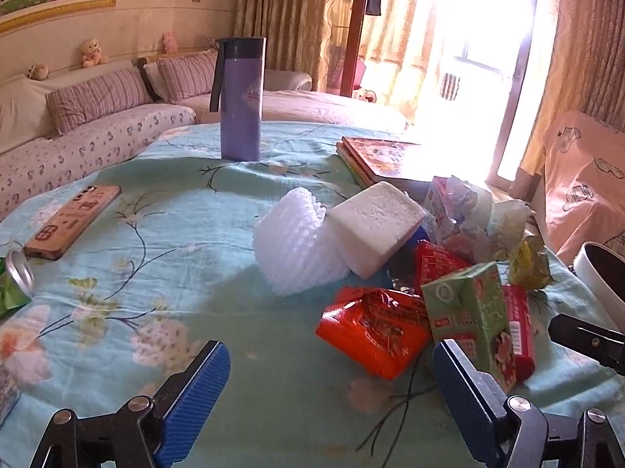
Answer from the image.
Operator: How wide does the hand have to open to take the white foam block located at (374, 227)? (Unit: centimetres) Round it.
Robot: 5
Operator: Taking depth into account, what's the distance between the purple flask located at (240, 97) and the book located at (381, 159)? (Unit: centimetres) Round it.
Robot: 22
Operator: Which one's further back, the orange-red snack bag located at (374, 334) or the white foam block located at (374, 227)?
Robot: white foam block
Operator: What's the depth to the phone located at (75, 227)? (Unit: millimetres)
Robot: 258
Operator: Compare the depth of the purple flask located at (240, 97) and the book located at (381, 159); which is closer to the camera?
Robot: purple flask
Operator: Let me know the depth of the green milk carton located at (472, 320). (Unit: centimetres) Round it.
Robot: 14
